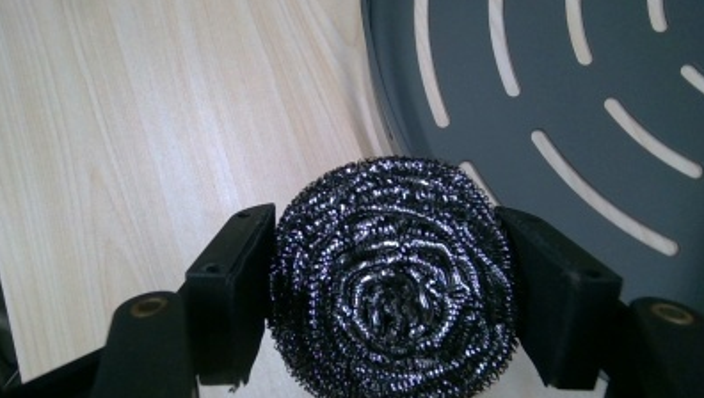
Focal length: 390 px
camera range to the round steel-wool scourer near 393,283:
69 millimetres
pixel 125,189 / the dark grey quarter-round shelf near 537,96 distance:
230 millimetres
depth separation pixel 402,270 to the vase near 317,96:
Not found
